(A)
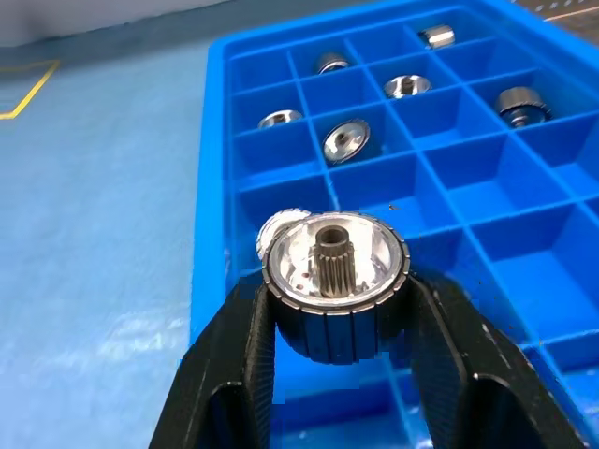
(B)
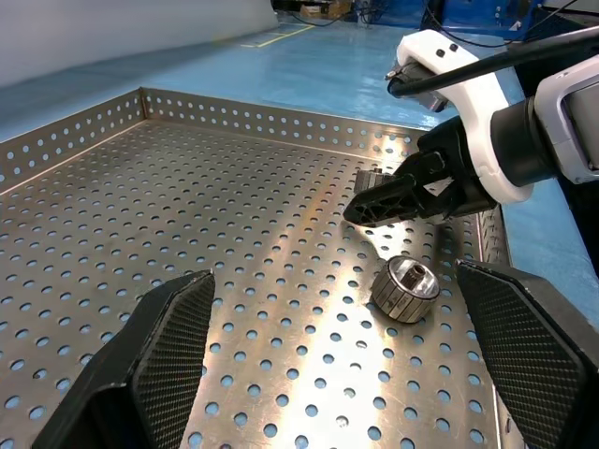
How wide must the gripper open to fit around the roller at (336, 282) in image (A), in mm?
About 33 millimeters, judging by the image.
